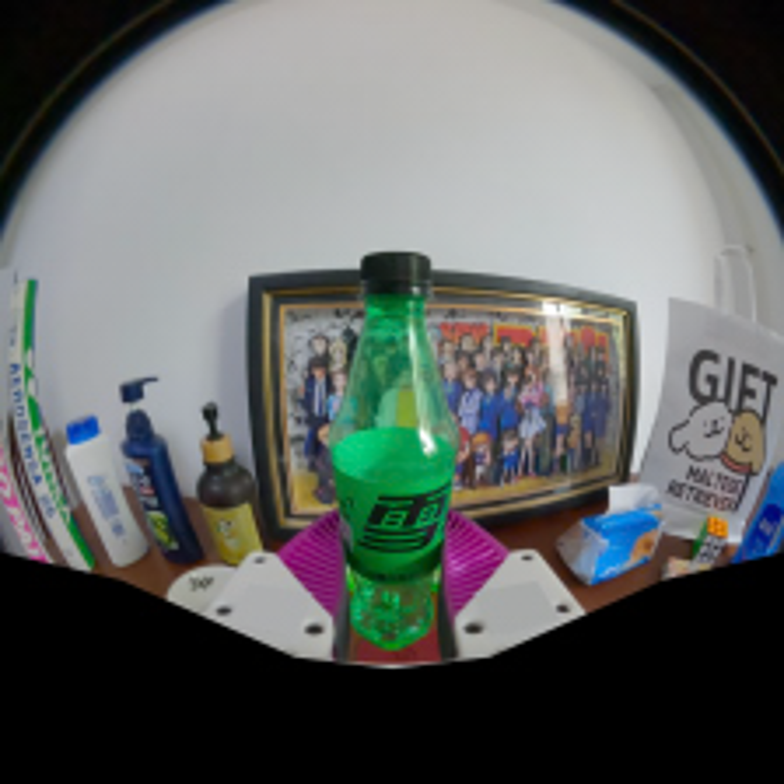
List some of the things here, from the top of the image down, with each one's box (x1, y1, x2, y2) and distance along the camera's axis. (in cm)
- framed group picture: [248, 270, 637, 539], 40.3 cm
- dark blue pump bottle: [119, 378, 203, 564], 24.5 cm
- brown pump bottle: [196, 402, 262, 567], 27.9 cm
- blue tissue pack: [556, 504, 662, 584], 25.0 cm

